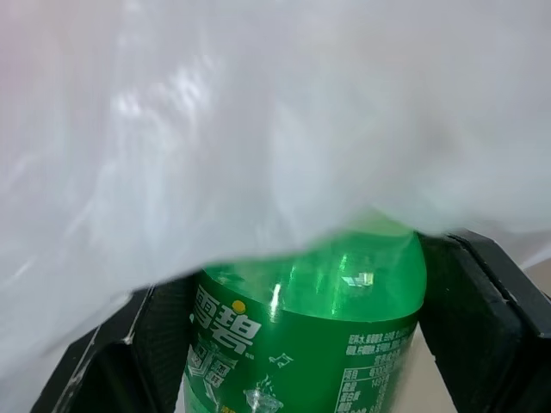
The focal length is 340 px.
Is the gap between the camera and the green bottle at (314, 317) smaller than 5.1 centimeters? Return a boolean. False
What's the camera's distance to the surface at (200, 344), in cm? Approx. 7.9 centimeters
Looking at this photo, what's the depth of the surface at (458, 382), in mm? Approx. 71 millimeters
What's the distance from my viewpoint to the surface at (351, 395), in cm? Approx. 7.4 centimeters
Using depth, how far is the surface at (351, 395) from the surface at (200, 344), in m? Approx. 0.036 meters
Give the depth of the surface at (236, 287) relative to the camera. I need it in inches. Approx. 2.9 inches
